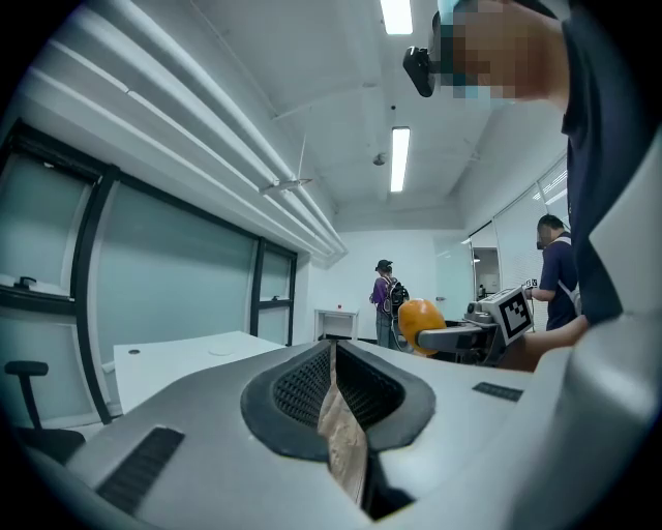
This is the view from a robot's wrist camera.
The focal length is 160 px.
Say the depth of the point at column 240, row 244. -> 174.0 cm
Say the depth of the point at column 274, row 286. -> 237.8 cm
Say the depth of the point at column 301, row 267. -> 279.4 cm
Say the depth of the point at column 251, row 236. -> 186.3 cm
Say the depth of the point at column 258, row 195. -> 142.5 cm
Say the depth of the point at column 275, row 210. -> 176.2 cm
